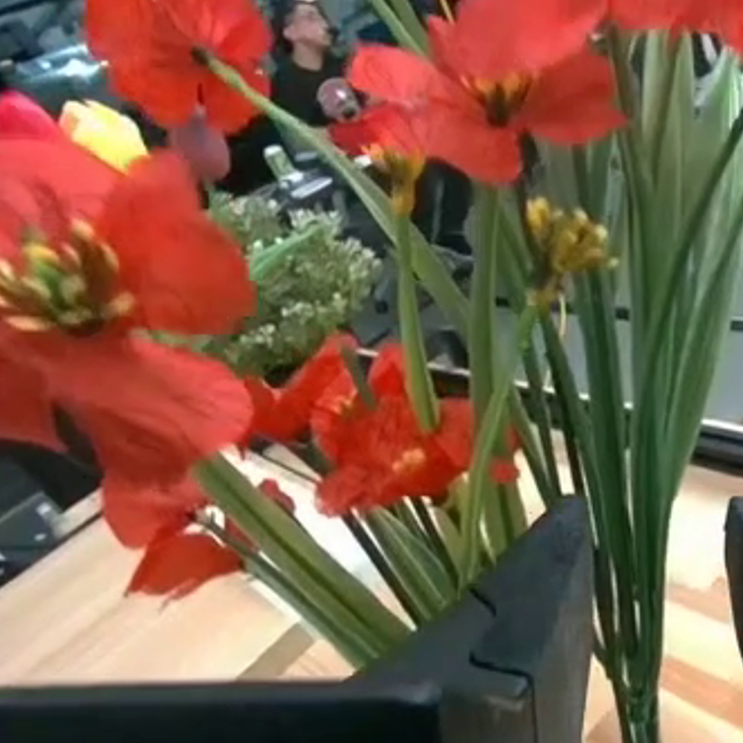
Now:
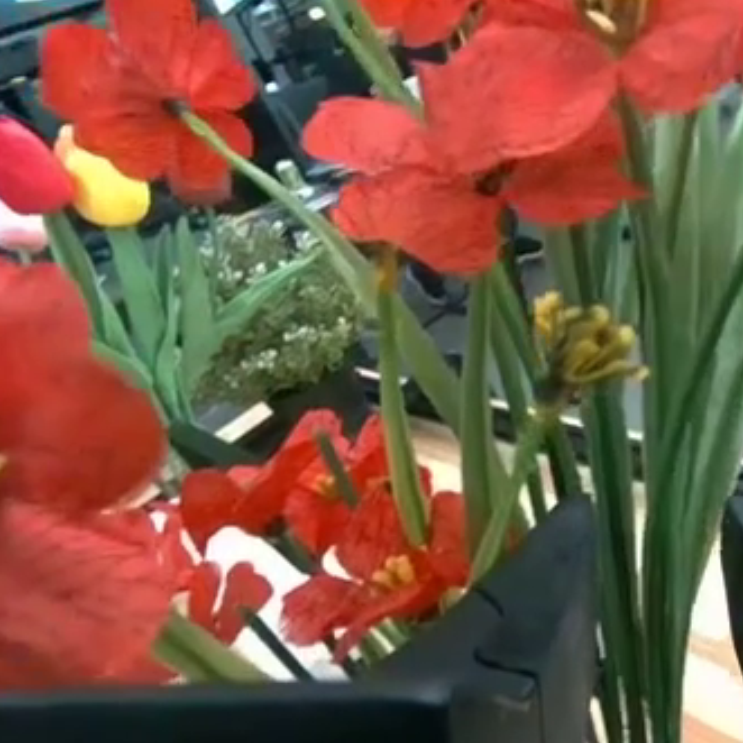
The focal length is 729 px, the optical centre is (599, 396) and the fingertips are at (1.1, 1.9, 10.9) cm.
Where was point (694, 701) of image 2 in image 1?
[675, 642]
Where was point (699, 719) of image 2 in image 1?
[680, 659]
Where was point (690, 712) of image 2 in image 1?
[671, 654]
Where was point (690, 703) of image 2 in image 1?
[674, 647]
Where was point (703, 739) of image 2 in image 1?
[684, 677]
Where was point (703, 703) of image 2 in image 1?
[684, 642]
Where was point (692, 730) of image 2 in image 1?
[673, 668]
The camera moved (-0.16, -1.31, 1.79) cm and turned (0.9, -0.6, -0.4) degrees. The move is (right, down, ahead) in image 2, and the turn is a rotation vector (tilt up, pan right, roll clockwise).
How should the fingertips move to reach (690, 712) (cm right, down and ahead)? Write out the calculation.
Match in image 1: (671, 654)
Lens distortion: small
With the camera's turn undone = (671, 654) rotated by (-0.9, 0.6, 0.4) degrees = (677, 668)
Parallax in y = 668 - 712 = -44 px
Pixels from centre = 668 - 396 = 272 px
Depth = (focal length * move down - pixels from centre * move ahead) / parallax = (729 * (-1.31) - 272 * 1.79) / (-44) = (-954.99 - 486.88) / (-44) = -1441.87 / (-44) = 32.8 cm
Right of the camera = (x - centre x) * depth / focal length = (690 - 599) * 32.8 / 729 = 4.1 cm
Down from the camera = (y - centre y) * depth / focal length = (712 - 396) * 32.8 / 729 = 14.2 cm
From the fingertips = (right, down, depth) - fingertips = (4.1, 14.2, 32.8) - (1.1, 1.9, 10.9) = (3.0, 12.3, 21.9) cm
Would the fingertips close on that exact spot? no
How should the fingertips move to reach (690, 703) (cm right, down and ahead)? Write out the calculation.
Match in image 1: (674, 647)
Lens distortion: small
With the camera's turn undone = (674, 647) rotated by (-0.9, 0.6, 0.4) degrees = (680, 661)
Parallax in y = 661 - 703 = -42 px
Pixels from centre = 661 - 396 = 265 px
Depth = (focal length * move down - pixels from centre * move ahead) / parallax = (729 * (-1.31) - 265 * 1.79) / (-42) = (-954.99 - 474.35) / (-42) = -1429.34 / (-42) = 34.0 cm
Right of the camera = (x - centre x) * depth / focal length = (690 - 599) * 34.0 / 729 = 4.2 cm
Down from the camera = (y - centre y) * depth / focal length = (703 - 396) * 34.0 / 729 = 14.3 cm
From the fingertips = (right, down, depth) - fingertips = (4.2, 14.3, 34.0) - (1.1, 1.9, 10.9) = (3.1, 12.4, 23.1) cm
Would the fingertips close on that exact spot? no
